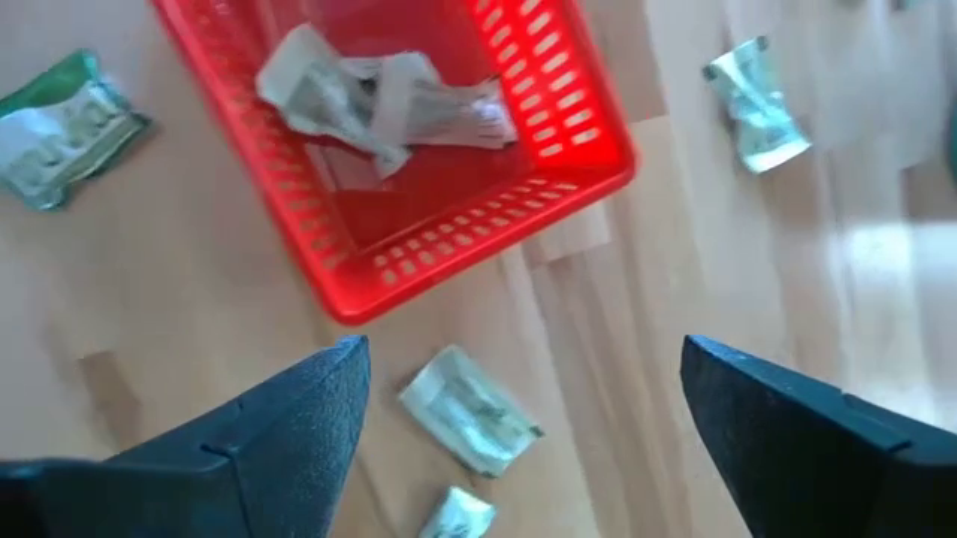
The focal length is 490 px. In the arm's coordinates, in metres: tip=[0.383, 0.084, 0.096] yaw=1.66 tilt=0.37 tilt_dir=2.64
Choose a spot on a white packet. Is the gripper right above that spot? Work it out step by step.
White packet: at (453, 398)
Going straight down, the gripper lands at: (458, 302)
Offset right in the picture ≈ -0.002 m
Offset up in the picture ≈ -0.041 m
Picture right, in the arm's axes = (cos(yaw), sin(yaw)) = (cos(1.66), sin(1.66)) = (-0.089, 0.996)
Picture up, in the arm's axes = (-sin(yaw), cos(yaw)) = (-0.996, -0.089)
Move = offset right × picture right + offset up × picture up = -0.002 × (-0.089, 0.996) + (-0.041) × (-0.996, -0.089) = (0.041, 0.002) m
Target = tip + move = (0.383, 0.084) + (0.041, 0.002) = (0.424, 0.086) m
Length of the move = √(0.041² + 0.002²) = 0.041 m
Lined up (within 0.02 m)? 0.041 ≥ 0.02, so no
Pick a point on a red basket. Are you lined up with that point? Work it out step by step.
Red basket: at (386, 238)
Going straight down, the gripper lands at: (458, 302)
Offset right in the picture ≈ -0.030 m
Offset up in the picture ≈ 0.028 m
Picture right, in the arm's axes = (cos(yaw), sin(yaw)) = (cos(1.66), sin(1.66)) = (-0.089, 0.996)
Picture up, in the arm's axes = (-sin(yaw), cos(yaw)) = (-0.996, -0.089)
Move = offset right × picture right + offset up × picture up = -0.030 × (-0.089, 0.996) + 0.028 × (-0.996, -0.089) = (-0.025, -0.032) m
Target = tip + move = (0.383, 0.084) + (-0.025, -0.032) = (0.358, 0.052) m
Length of the move = √((-0.025)² + (-0.032)²) = 0.041 m
Lined up (within 0.02 m)? 0.041 ≥ 0.02, so no
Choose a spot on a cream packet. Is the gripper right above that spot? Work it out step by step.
Cream packet: at (772, 142)
Going straight down, the gripper lands at: (458, 302)
Offset right in the picture ≈ 0.160 m
Offset up in the picture ≈ 0.077 m
Picture right, in the arm's axes = (cos(yaw), sin(yaw)) = (cos(1.66), sin(1.66)) = (-0.089, 0.996)
Picture up, in the arm's axes = (-sin(yaw), cos(yaw)) = (-0.996, -0.089)
Move = offset right × picture right + offset up × picture up = 0.160 × (-0.089, 0.996) + 0.077 × (-0.996, -0.089) = (-0.091, 0.153) m
Target = tip + move = (0.383, 0.084) + (-0.091, 0.153) = (0.292, 0.237) m
Length of the move = √((-0.091)² + 0.153²) = 0.178 m
Lined up (within 0.02 m)? 0.178 ≥ 0.02, so no
